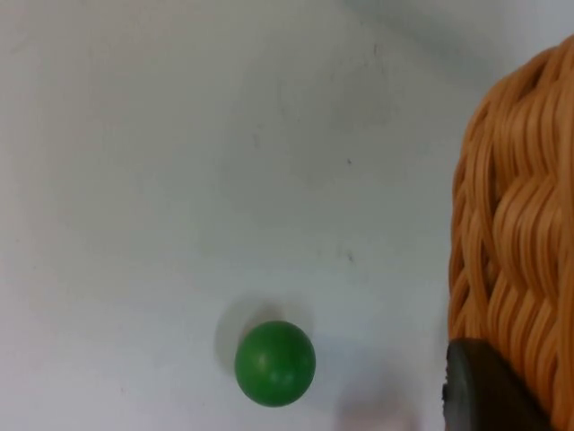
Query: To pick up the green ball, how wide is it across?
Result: 4.2 centimeters
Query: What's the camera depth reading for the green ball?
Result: 27.8 centimeters
